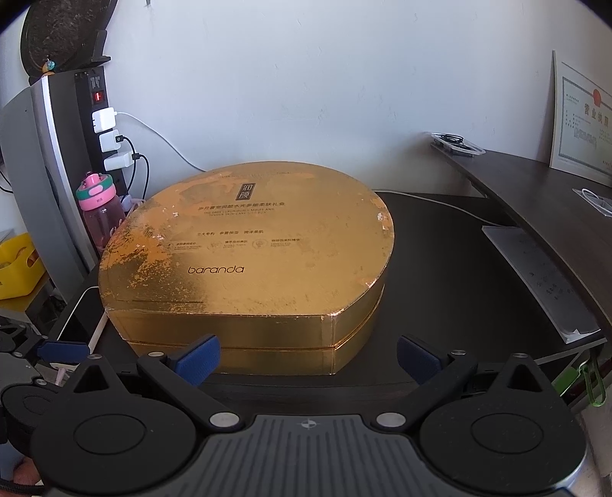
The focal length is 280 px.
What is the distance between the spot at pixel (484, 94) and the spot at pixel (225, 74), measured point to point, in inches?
approx. 22.0 inches
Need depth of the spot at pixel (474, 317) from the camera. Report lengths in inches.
approx. 12.5 inches
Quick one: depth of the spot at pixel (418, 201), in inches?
approx. 22.6 inches
